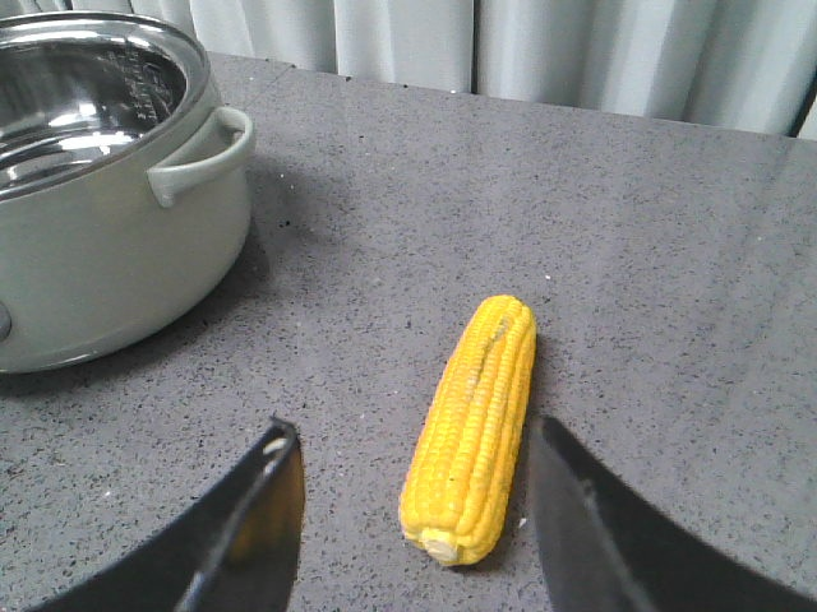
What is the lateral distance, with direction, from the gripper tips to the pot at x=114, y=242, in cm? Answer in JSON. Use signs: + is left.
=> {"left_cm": 15.6}
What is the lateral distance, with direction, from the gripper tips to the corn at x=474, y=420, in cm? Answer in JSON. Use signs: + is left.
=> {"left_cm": -3.1}
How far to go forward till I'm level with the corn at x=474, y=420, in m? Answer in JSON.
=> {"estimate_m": 0.158}
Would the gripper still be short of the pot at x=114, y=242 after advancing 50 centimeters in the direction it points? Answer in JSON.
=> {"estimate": false}
